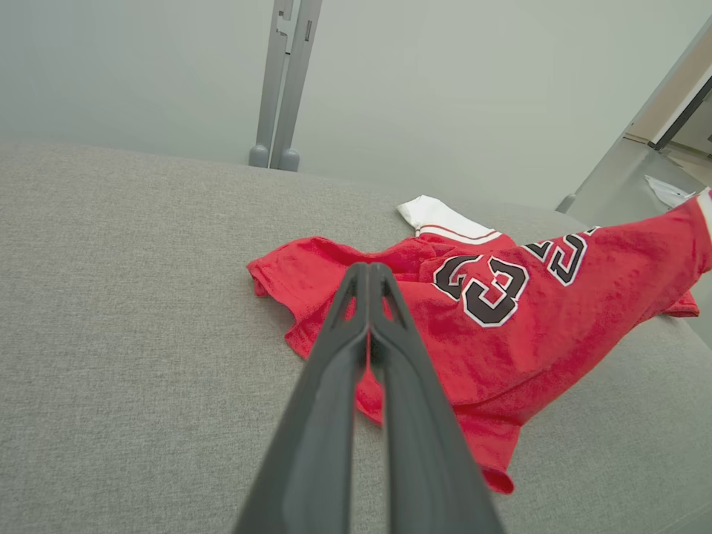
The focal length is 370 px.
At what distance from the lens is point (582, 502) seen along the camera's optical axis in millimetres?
301

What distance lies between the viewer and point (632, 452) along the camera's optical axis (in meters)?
0.347

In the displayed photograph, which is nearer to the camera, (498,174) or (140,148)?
(140,148)

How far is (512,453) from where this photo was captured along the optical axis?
0.301 meters

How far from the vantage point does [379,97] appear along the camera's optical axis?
779 millimetres

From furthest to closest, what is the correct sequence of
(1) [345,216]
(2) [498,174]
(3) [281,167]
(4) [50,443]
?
(2) [498,174]
(3) [281,167]
(1) [345,216]
(4) [50,443]

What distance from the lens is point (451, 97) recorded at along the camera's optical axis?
0.822m

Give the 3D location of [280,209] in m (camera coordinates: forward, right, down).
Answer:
(0.423, -0.088, -0.070)

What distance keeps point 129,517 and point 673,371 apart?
0.591 m

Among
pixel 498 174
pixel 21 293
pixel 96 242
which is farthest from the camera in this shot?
pixel 498 174

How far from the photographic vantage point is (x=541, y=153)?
1.013 metres

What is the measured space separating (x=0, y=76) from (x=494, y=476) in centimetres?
91.5

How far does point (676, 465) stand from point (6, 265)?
25.51 inches

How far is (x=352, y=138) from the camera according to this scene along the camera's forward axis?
832 millimetres

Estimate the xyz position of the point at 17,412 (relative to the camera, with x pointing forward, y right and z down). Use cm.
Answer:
(21.6, -20.9, 9.1)

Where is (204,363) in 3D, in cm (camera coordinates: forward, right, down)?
(27.1, -11.3, 7.2)

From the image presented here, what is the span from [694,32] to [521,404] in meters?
1.170

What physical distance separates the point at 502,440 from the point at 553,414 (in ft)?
0.263

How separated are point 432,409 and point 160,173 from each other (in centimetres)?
44.8

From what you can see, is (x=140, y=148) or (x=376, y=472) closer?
(x=376, y=472)

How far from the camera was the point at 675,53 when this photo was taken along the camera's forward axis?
2.892ft

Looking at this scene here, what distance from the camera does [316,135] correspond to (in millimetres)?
805

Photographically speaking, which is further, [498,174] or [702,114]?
[702,114]
